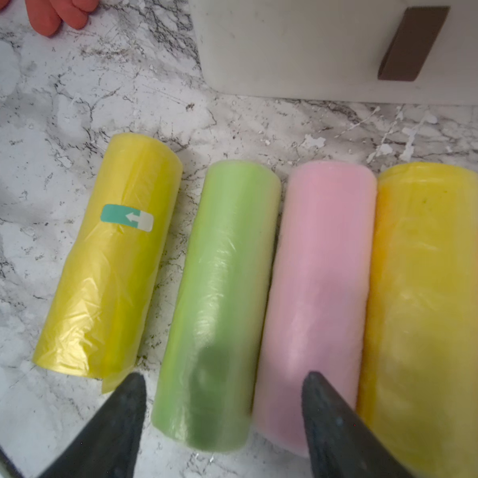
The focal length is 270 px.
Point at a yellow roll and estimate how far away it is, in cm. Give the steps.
Position in the image: (90, 339)
Edge pixels: (73, 246), (156, 275)
Span in the image = √((156 - 73)² + (275 - 246)²) = 88 px
True span ≈ 4.7 cm
Depth = focal length × true span / span in the image = 270 × 4.7 / 88 = 14.4 cm
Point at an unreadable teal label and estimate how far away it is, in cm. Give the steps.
Position in the image: (116, 213)
Edge pixels: (102, 211), (153, 222)
Span in the image = √((153 - 102)² + (222 - 211)²) = 52 px
True span ≈ 2.8 cm
Depth = focal length × true span / span in the image = 270 × 2.8 / 52 = 14.5 cm
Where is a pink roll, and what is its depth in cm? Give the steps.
Position in the image: (319, 290)
Edge pixels: (268, 301), (365, 315)
Span in the image = √((365 - 268)² + (315 - 301)²) = 98 px
True span ≈ 4.5 cm
Depth = focal length × true span / span in the image = 270 × 4.5 / 98 = 12.4 cm
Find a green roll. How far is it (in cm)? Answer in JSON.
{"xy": [202, 407], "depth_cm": 12.0}
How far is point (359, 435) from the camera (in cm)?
6.6
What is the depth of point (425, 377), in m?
0.111
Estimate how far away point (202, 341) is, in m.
0.126
